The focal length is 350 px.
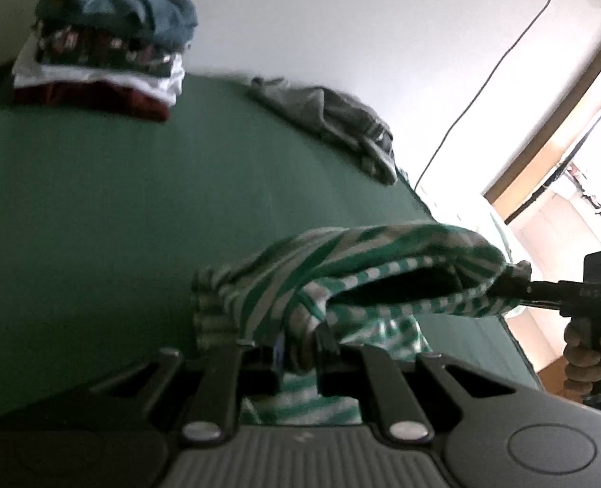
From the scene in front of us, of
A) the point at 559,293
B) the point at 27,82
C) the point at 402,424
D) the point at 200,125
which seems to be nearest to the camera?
the point at 402,424

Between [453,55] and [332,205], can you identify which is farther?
[453,55]

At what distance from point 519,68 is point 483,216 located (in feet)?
1.958

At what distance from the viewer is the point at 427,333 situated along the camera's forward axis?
17.00 inches

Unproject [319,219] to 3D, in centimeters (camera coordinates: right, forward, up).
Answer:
(2.6, 49.6, 3.5)

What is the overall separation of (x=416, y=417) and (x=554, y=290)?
0.932ft

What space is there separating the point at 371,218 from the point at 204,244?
0.973 feet

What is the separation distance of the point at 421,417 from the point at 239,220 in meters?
0.376

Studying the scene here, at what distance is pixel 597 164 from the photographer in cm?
165.2

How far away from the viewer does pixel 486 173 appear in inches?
54.98

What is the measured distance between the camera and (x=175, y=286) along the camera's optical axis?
316 millimetres

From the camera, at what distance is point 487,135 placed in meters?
1.188

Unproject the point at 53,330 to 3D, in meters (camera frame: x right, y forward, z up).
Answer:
(-0.197, 0.227, -0.069)

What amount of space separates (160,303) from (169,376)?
0.772 ft

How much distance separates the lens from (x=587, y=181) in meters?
1.775

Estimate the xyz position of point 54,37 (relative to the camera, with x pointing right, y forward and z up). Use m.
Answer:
(-0.303, 0.300, 0.253)

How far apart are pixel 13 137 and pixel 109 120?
0.146m

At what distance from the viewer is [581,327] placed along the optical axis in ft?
0.849

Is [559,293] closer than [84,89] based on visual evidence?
Yes

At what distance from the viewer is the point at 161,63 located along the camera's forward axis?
1.382 feet

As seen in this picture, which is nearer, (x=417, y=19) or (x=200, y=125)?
(x=200, y=125)

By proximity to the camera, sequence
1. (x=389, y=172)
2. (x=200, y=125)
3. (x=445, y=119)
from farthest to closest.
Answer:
1. (x=445, y=119)
2. (x=389, y=172)
3. (x=200, y=125)

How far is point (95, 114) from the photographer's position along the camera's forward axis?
421 millimetres
